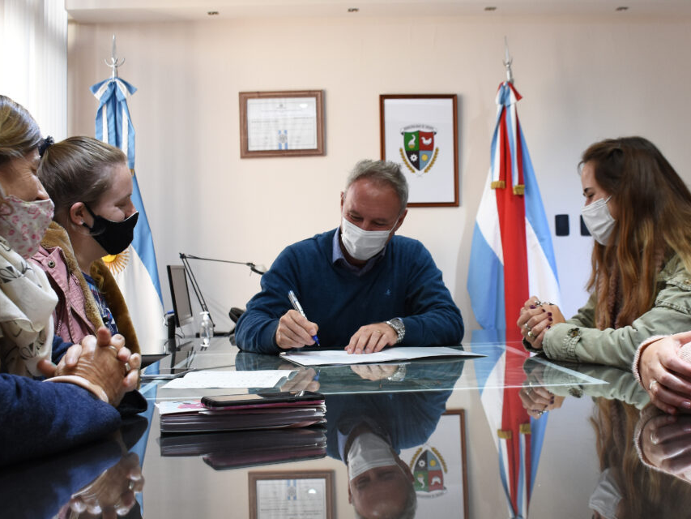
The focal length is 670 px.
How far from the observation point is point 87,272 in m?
1.82

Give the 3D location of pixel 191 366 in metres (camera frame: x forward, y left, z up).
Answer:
(1.82, 0.41, -0.29)

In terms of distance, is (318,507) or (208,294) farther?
(208,294)

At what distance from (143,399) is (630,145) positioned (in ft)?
5.01

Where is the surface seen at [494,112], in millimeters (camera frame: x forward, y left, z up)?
(4362, -986, 972)

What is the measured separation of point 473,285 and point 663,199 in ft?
7.86

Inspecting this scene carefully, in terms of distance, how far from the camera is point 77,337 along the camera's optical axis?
152 cm

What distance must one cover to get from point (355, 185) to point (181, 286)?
5.59 feet

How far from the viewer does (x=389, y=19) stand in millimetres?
4377

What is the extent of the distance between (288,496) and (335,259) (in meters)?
1.69

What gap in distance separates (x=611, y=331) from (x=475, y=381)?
0.44m

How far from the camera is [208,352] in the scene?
2.29 meters

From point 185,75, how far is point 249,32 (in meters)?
0.50

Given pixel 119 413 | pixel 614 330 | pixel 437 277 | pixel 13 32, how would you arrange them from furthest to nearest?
1. pixel 13 32
2. pixel 437 277
3. pixel 614 330
4. pixel 119 413

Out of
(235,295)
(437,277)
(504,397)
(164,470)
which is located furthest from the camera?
(235,295)

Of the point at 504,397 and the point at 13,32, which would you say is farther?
the point at 13,32

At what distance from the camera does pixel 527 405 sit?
1.14 m

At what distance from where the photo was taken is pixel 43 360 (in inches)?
40.8

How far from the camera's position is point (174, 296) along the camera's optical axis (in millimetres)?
3282

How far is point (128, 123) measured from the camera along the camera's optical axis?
408 centimetres

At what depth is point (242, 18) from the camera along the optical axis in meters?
4.39

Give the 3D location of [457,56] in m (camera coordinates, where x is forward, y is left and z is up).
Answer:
(4.37, -0.74, 1.34)

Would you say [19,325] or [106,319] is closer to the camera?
[19,325]
